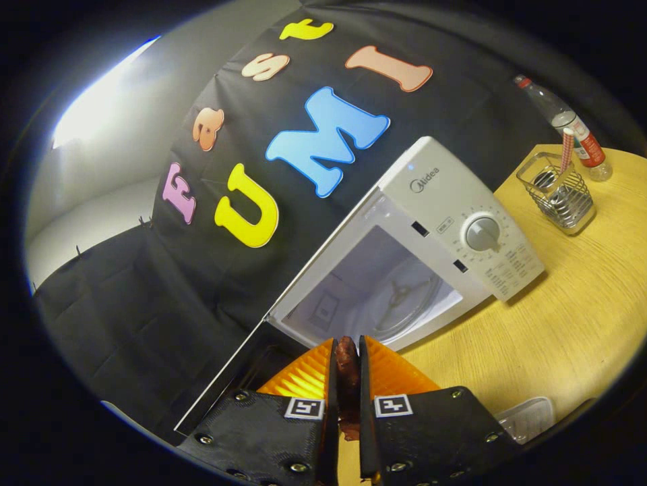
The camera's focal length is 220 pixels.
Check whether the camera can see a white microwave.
yes
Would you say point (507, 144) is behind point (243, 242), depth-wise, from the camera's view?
no
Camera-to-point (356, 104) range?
54.3cm
